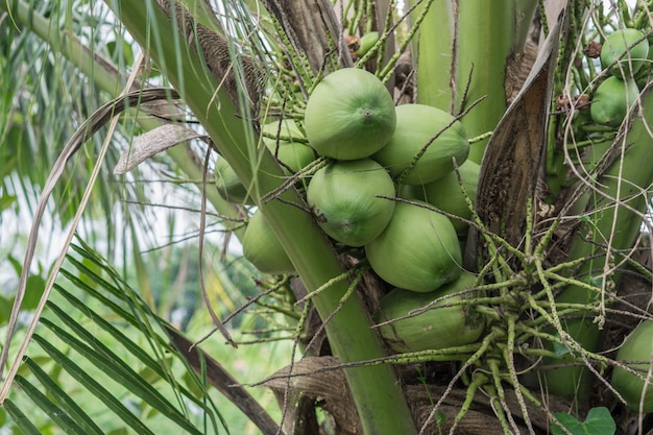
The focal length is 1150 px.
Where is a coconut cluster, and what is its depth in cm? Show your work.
Position in the image: (372, 203)
Endpoints: (322, 80), (458, 343)
Apparent span = √((458 − 322)² + (343 − 80)²) = 296 px
True span ≈ 54.1 cm
Depth = focal length × true span / apparent span = 1150 × 54.1 / 296 = 210.2 cm
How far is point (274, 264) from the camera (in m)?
2.253
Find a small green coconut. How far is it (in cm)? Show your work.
Position in the image: (431, 320)
Endpoints: (379, 328), (480, 314)
Apparent span = √((480 − 379)² + (328 − 314)²) = 102 px
True span ≈ 19.2 cm
Depth = focal length × true span / apparent span = 1150 × 19.2 / 102 = 216.5 cm
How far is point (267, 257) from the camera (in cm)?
224.0
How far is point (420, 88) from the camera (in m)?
2.528
